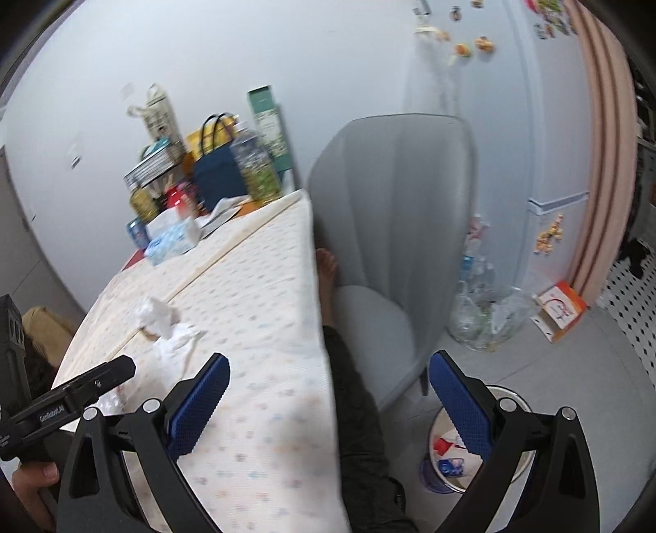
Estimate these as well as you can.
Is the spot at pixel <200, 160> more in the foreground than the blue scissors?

can't see any blue scissors

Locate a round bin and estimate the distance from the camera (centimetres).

<463, 459>, 47.6cm

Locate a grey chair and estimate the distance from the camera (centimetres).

<394, 230>, 55.9cm

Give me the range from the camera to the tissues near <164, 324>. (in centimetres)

29.4cm

